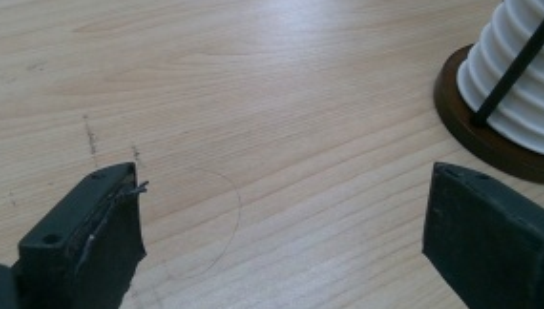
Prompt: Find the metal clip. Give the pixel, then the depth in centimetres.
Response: I can't find the metal clip in this picture.

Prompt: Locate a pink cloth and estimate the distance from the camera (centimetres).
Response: I can't see the pink cloth here.

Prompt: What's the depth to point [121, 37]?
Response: 27.3 centimetres

